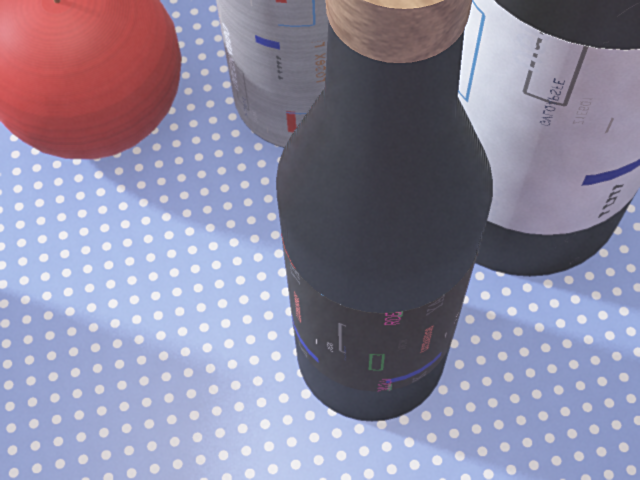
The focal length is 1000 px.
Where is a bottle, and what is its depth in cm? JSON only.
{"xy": [382, 207], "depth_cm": 24.4}
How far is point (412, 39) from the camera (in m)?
0.194
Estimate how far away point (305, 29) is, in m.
0.359
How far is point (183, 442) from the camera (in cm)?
38.5
